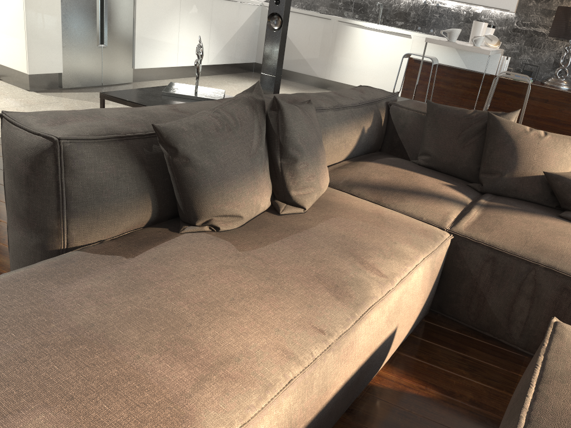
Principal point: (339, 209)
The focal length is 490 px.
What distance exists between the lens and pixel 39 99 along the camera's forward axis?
3.95 meters

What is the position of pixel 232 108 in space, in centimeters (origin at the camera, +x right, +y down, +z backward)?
(-33, -31, -152)

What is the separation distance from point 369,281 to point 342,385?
0.98 feet

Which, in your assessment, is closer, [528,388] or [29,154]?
[528,388]

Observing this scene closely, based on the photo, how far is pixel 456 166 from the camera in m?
2.42

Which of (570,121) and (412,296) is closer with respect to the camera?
(412,296)

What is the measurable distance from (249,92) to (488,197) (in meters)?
1.17

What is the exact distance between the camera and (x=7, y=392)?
0.82 m

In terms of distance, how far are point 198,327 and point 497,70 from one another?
244 inches

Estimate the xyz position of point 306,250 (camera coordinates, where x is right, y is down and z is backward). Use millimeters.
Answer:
(-95, 121, -1432)

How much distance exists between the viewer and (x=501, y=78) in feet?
20.5

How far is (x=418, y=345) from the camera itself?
1.83m

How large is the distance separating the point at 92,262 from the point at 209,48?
5529 mm

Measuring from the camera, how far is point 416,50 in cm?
651

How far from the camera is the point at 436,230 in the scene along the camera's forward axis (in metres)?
1.85

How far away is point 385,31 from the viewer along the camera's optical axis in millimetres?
6570

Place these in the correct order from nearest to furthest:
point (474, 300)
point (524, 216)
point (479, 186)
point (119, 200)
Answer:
point (119, 200)
point (474, 300)
point (524, 216)
point (479, 186)

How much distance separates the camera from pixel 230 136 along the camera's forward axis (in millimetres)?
1451

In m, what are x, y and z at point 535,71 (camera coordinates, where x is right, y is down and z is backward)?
(2.68, -1.89, -6.72)

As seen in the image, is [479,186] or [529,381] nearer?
[529,381]

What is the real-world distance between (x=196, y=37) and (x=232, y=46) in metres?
0.82

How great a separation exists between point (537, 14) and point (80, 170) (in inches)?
263

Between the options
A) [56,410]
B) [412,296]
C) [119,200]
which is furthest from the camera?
[412,296]
